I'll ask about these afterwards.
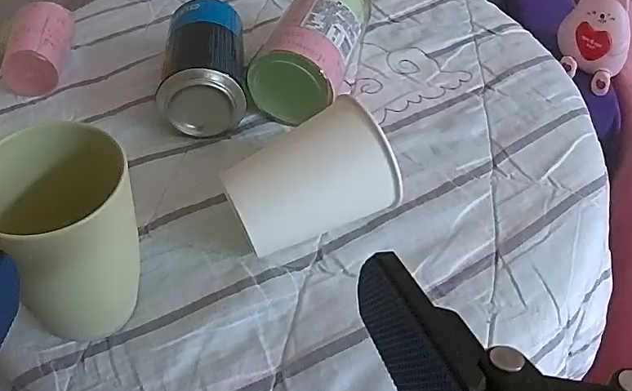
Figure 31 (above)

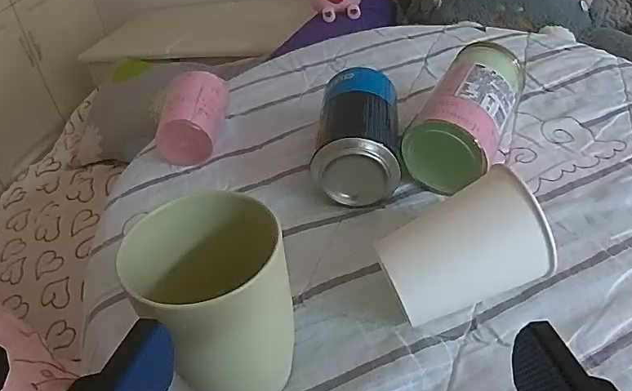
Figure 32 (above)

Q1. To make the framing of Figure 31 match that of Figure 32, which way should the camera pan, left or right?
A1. Left

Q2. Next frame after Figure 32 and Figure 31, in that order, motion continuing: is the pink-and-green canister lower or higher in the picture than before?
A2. Higher

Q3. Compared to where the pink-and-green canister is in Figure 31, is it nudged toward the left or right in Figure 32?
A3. Right

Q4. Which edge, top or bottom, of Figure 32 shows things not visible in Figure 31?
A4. Top

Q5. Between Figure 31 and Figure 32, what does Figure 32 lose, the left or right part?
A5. Right

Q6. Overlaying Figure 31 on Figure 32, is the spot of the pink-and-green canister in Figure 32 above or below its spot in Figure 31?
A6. Below

